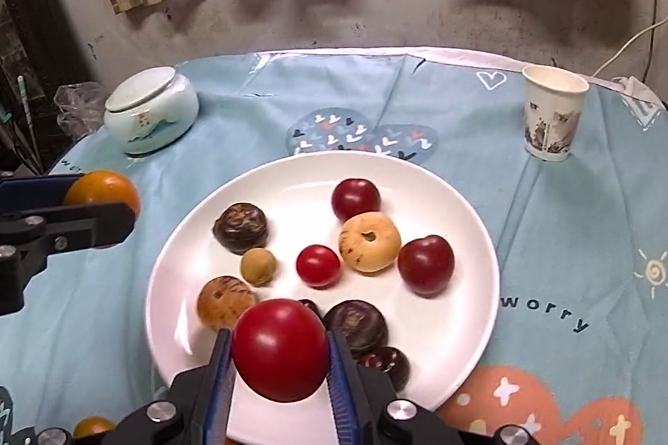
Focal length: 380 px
<question>I'm curious how wide the red tomato is.</question>
<answer>Something like 28 mm.</answer>
<question>Depth reading at the red tomato?</question>
<answer>102 mm.</answer>
